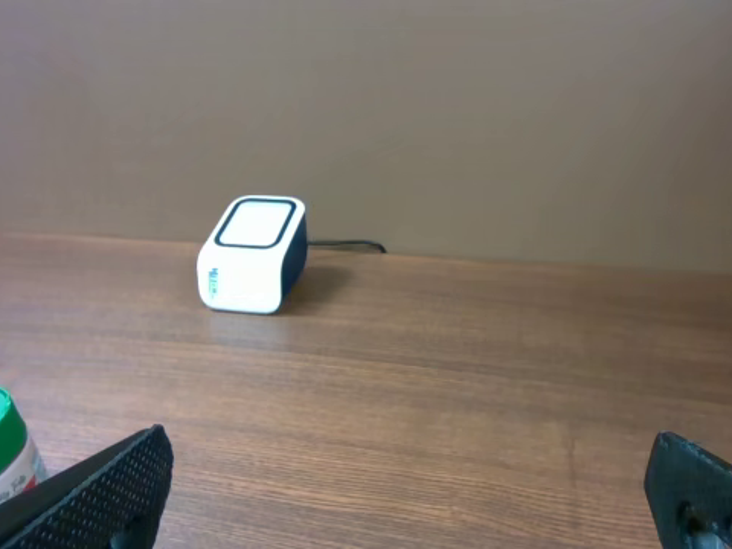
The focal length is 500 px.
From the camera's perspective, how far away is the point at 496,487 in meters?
0.306

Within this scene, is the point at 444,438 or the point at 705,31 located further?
the point at 705,31

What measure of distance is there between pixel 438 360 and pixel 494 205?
9.42 inches

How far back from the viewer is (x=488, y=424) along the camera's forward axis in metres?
0.357

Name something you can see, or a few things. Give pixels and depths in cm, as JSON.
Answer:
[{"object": "white scanner", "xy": [252, 253], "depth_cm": 49.7}]

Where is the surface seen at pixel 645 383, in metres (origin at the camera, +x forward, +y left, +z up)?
(0.388, -0.231, -0.090)

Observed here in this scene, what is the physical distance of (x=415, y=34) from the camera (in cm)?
51.7

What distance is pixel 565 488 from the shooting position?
302 millimetres

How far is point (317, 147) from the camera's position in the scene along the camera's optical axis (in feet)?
1.968

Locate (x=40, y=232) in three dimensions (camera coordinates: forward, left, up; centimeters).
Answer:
(74.6, 46.4, 6.0)

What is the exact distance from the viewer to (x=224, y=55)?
0.573 meters

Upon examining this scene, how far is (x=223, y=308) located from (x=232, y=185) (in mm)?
199

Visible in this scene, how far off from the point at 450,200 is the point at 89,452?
432 mm

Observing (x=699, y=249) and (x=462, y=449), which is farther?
(x=699, y=249)

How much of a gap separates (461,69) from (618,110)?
174 mm

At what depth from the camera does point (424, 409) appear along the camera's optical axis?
0.374 m

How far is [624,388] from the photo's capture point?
0.383 meters

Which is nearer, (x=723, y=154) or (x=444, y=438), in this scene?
(x=444, y=438)
